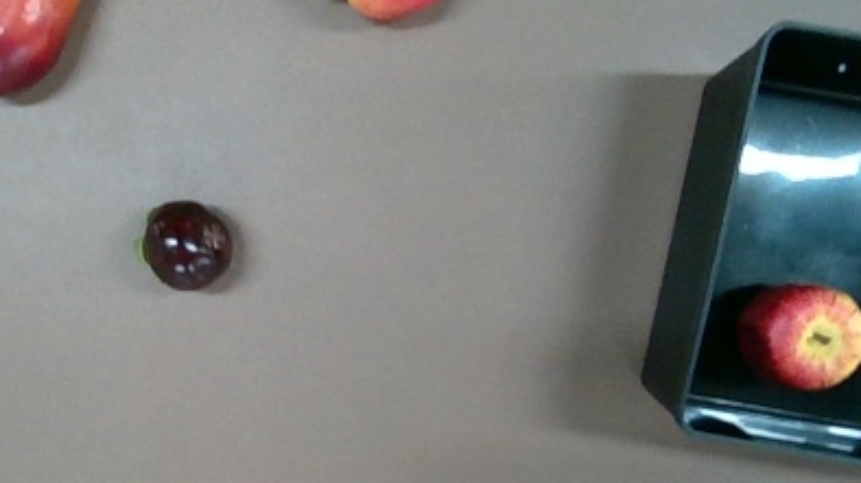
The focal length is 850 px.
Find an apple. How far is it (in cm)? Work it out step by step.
Position in the image: (800, 331)
Edge pixels: (803, 283), (803, 390)
Apparent size = 390 - 283 = 107 px
True size ~ 6.8 cm
Depth = focal length * true size / apparent size = 850 * 6.8 / 107 = 54.0 cm
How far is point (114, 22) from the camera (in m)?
0.586
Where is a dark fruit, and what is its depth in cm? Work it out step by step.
Position in the image: (189, 243)
Edge pixels: (152, 210), (218, 276)
Apparent size = sqrt((218 - 152)**2 + (276 - 210)**2) = 93 px
True size ~ 6.2 cm
Depth = focal length * true size / apparent size = 850 * 6.2 / 93 = 56.7 cm
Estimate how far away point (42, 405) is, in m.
0.627
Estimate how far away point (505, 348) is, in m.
0.604
